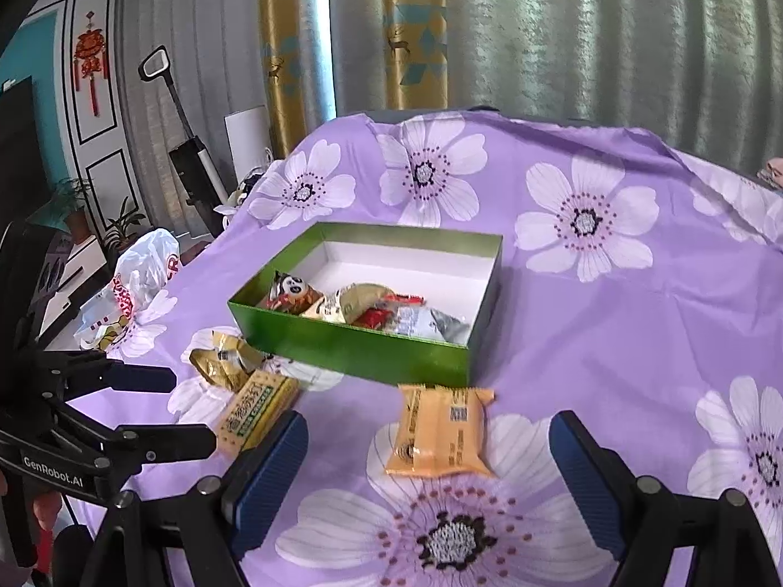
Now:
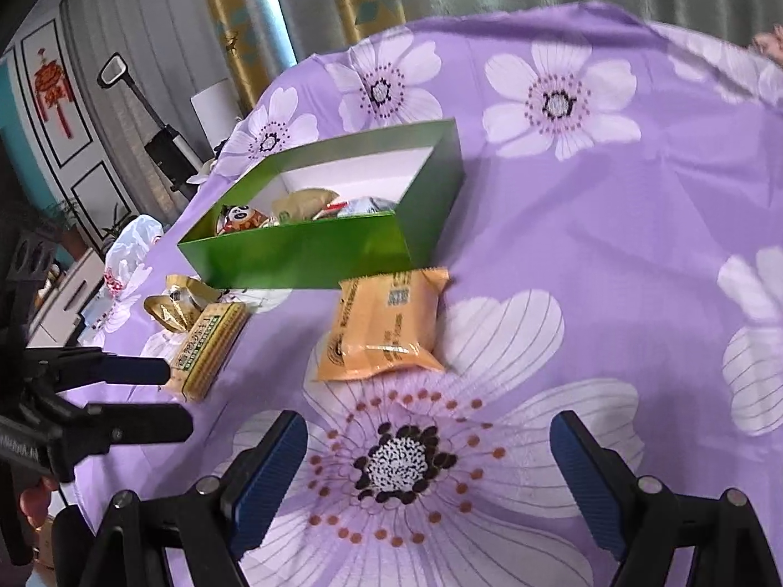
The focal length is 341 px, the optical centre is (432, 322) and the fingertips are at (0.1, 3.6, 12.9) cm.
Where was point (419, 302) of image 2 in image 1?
[475, 420]
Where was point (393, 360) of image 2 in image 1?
[455, 466]
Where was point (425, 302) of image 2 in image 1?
[478, 419]
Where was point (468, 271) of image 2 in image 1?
[506, 391]
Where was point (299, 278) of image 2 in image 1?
[351, 365]
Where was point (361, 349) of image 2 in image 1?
[429, 455]
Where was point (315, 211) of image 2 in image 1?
[371, 303]
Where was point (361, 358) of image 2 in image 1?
[428, 462]
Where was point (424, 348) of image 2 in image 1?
[479, 459]
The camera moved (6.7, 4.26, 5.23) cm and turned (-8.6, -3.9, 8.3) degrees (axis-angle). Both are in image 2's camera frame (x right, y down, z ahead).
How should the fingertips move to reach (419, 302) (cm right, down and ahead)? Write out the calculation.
Match in image 1: (475, 420)
Lens distortion: small
Corrected for the turn = (475, 420) rotated by (8.6, 3.9, -8.3) degrees = (507, 359)
Disparity in x = 507 - 419 = 88 px
Pixels from centre = 507 - 432 = 75 px
Depth = (focal length * move right - pixels from centre * move ahead) / disparity = (341 * 6.7 - 75 * 5.23) / 88 = (2284.7 - 392.25) / 88 = 1892.45 / 88 = 21.5 cm
Right of the camera = (x - centre x) * depth / focal length = (419 - 432) * 21.5 / 341 = -0.8 cm
Down from the camera = (y - centre y) * depth / focal length = (302 - 322) * 21.5 / 341 = -1.3 cm
Offset = (right, down, depth) - fingertips = (-0.8, -1.3, 21.5) - (0.1, 3.6, 12.9) = (-0.9, -4.9, 8.6) cm
Would closing now pinch that exact spot? no
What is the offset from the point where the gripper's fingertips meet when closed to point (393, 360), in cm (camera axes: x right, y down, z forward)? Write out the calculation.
Match in image 1: (455, 466)
Lens distortion: small
Corrected for the turn = (455, 466) rotated by (8.6, 3.9, -8.3) degrees = (493, 404)
Disparity in x = 493 - 393 = 100 px
Pixels from centre = 493 - 432 = 61 px
Depth = (focal length * move right - pixels from centre * move ahead) / disparity = (341 * 6.7 - 61 * 5.23) / 100 = (2284.7 - 319.03) / 100 = 1965.67 / 100 = 19.7 cm
Right of the camera = (x - centre x) * depth / focal length = (393 - 432) * 19.7 / 341 = -2.3 cm
Down from the camera = (y - centre y) * depth / focal length = (360 - 322) * 19.7 / 341 = 2.2 cm
Offset = (right, down, depth) - fingertips = (-2.3, 2.2, 19.7) - (0.1, 3.6, 12.9) = (-2.4, -1.4, 6.8) cm
Would closing now pinch that exact spot? no
